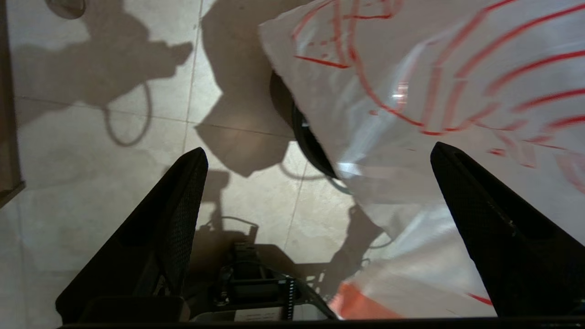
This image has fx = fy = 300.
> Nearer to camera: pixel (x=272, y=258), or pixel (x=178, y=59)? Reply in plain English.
pixel (x=178, y=59)
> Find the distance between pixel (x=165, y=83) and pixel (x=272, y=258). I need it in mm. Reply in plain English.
The distance is about 544 millimeters.
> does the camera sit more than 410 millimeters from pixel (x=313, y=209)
yes
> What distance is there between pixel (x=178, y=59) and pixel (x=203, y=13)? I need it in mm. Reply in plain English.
Roughly 105 millimeters in a straight line.
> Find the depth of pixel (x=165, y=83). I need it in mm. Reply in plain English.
That's 619 millimeters.
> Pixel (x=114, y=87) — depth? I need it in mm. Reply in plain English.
Roughly 594 millimeters.
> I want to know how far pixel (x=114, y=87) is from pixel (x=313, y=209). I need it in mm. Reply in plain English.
Estimated: 561 millimeters.
